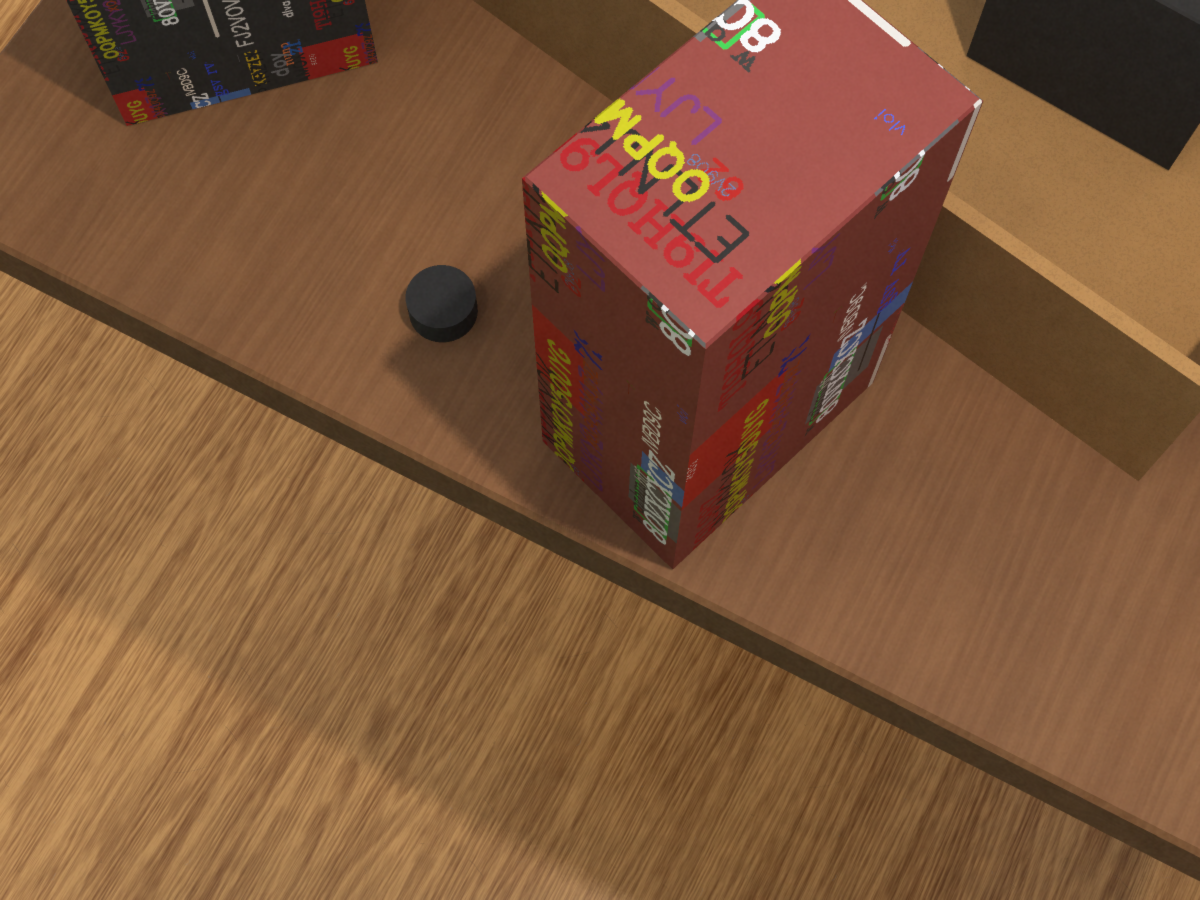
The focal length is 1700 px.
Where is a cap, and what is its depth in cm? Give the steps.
Location: (441, 303)
Edges: (433, 266), (450, 340)
Size in the image = √((450 - 433)² + (340 - 266)²) = 76 px
Physical size ≈ 2.7 cm
Depth = focal length × physical size / size in the image = 1700 × 2.7 / 76 = 60.4 cm
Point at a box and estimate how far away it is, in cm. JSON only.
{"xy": [733, 254], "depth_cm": 40.4}
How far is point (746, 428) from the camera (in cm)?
49.0
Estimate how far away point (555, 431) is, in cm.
55.5
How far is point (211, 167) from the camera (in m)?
0.62
